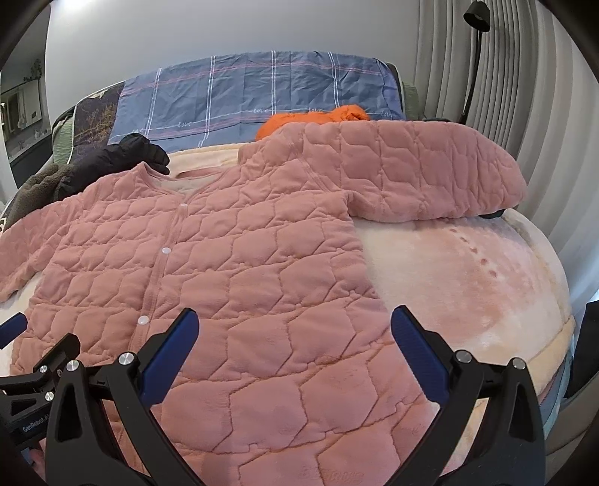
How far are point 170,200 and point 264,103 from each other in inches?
31.57

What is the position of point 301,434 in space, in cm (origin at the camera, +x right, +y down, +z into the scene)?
(0.2, 10.8, 9.8)

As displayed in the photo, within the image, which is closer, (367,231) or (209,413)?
(209,413)

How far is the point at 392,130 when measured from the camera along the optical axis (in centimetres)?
24.3

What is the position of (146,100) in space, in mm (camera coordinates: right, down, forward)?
(-731, -695, 773)

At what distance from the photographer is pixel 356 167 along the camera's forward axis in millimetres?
251

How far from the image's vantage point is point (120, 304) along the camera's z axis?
6.45 inches

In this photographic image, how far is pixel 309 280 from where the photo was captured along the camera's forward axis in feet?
0.61

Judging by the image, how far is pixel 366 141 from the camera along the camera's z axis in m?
0.25

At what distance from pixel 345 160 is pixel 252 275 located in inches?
6.64

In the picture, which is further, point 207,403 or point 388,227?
point 388,227

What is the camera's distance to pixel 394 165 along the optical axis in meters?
0.24

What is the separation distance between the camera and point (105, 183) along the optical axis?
11.14 inches

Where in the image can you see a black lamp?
(476, 22)

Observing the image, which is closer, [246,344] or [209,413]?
[209,413]

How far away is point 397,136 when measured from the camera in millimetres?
242

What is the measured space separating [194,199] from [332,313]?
267 mm

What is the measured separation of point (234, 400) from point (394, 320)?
0.343 feet
